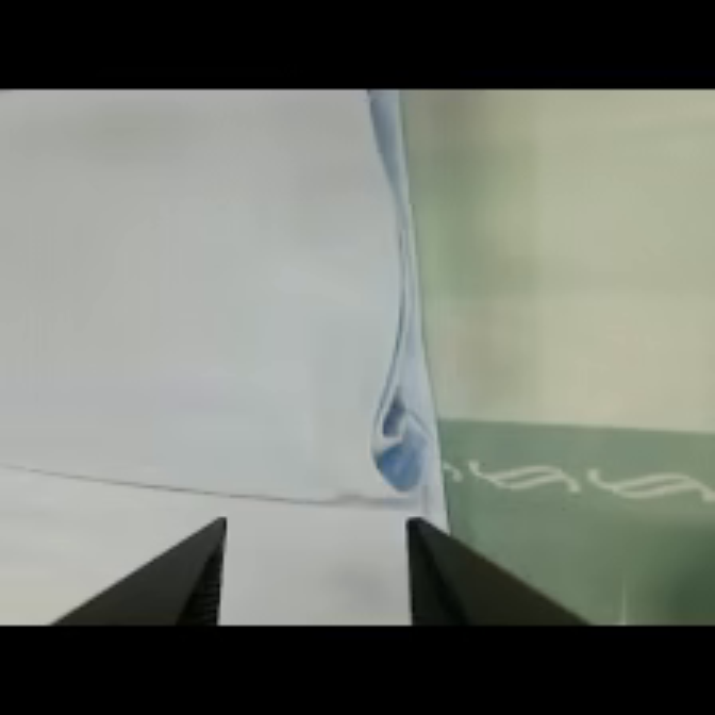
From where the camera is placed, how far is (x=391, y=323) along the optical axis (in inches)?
8.64

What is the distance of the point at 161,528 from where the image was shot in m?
0.33

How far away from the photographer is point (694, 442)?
0.20 meters

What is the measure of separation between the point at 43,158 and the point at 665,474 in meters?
0.22

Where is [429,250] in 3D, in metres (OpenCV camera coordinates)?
(0.033, -0.040, 0.200)

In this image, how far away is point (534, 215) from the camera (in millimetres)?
183

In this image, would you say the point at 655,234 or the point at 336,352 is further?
the point at 336,352

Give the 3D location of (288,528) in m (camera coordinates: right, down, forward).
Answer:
(-0.008, 0.052, 0.290)

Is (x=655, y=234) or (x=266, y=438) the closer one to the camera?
(x=655, y=234)

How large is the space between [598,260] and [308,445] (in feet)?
0.39

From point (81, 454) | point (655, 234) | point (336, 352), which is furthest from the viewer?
point (81, 454)

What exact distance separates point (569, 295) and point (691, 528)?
0.270 feet

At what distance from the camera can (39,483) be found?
0.34 meters

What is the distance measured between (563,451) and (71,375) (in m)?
0.19

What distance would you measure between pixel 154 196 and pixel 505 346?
11.7cm

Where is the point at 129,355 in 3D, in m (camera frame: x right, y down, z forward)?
(-0.068, -0.016, 0.275)

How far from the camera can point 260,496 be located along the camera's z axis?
28.8 cm

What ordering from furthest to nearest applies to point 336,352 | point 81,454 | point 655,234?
1. point 81,454
2. point 336,352
3. point 655,234

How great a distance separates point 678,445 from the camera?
0.20 metres

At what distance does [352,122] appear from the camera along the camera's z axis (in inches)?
7.49

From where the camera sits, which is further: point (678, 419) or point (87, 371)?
point (87, 371)

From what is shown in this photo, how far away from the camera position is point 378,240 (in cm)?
20.5

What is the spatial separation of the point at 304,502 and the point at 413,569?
0.313ft
